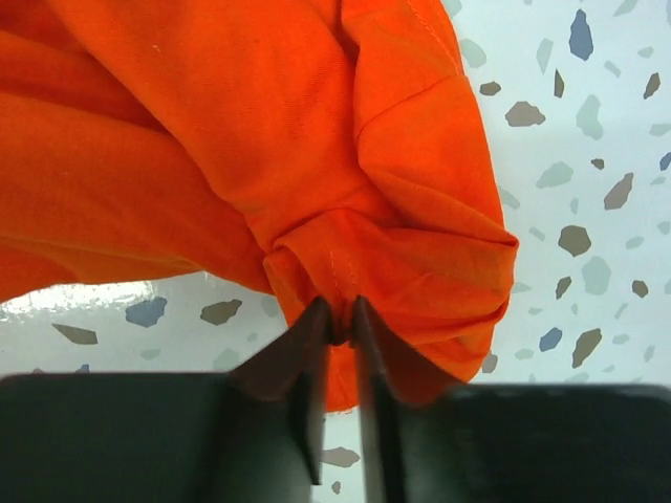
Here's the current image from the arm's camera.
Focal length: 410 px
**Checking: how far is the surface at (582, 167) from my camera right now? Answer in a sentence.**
The estimated depth of the surface at (582, 167) from the camera is 20.9 centimetres.

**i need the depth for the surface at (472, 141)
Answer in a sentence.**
The camera sees the surface at (472, 141) at a depth of 17.3 centimetres.

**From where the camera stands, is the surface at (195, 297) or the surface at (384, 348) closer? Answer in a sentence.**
For the surface at (195, 297) versus the surface at (384, 348), closer to the camera is the surface at (384, 348).

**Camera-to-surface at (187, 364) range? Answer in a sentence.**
From the viewpoint of this photo, the surface at (187, 364) is 19.2 centimetres away.

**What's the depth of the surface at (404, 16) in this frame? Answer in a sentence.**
Seen from the camera, the surface at (404, 16) lies at a depth of 15.9 centimetres.

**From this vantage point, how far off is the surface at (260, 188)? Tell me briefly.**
The surface at (260, 188) sits 15.5 centimetres from the camera.

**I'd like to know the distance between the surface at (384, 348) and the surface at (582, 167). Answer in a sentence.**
The estimated distance from the surface at (582, 167) to the surface at (384, 348) is 17.4 centimetres.

